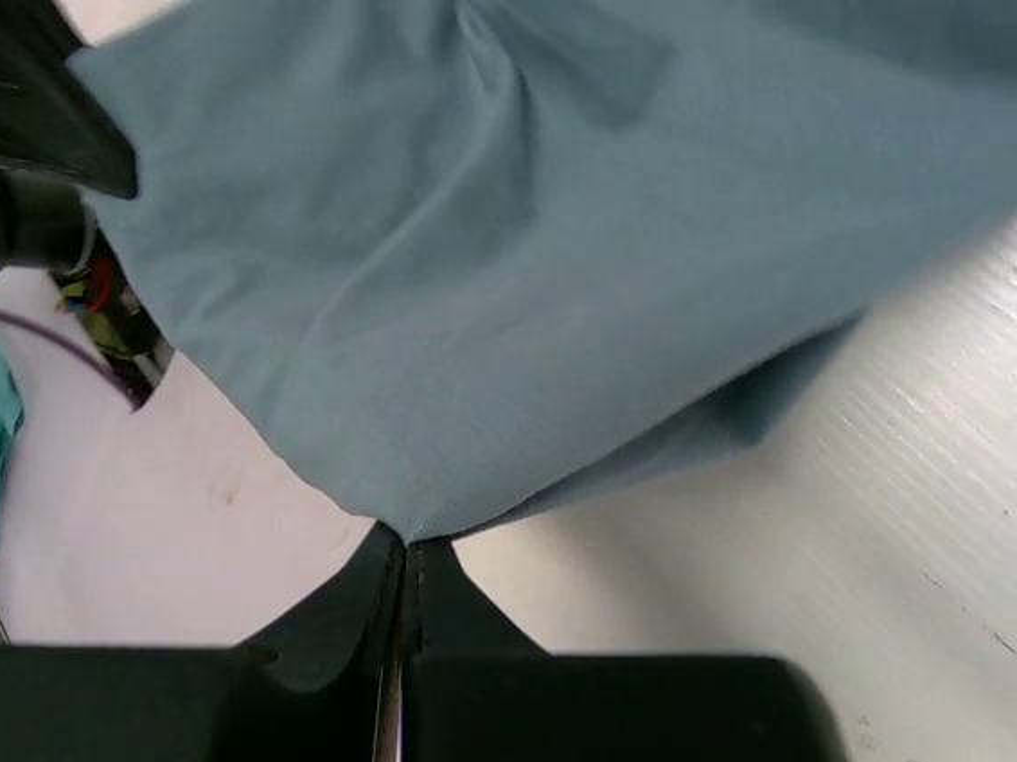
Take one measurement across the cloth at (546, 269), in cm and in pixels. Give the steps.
True size ≈ 24.4 cm
Endpoints: (128, 269), (917, 269)
Size in the image = 917 - 128 = 789 px
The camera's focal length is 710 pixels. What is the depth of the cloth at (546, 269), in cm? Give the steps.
Depth = focal length × true size / size in the image = 710 × 24.4 / 789 = 22.0 cm
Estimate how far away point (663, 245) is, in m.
0.214
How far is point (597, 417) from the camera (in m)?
0.199
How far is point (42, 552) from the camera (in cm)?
60.9
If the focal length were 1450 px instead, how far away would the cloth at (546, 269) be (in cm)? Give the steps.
Depth = focal length × true size / size in the image = 1450 × 24.4 / 789 = 44.8 cm
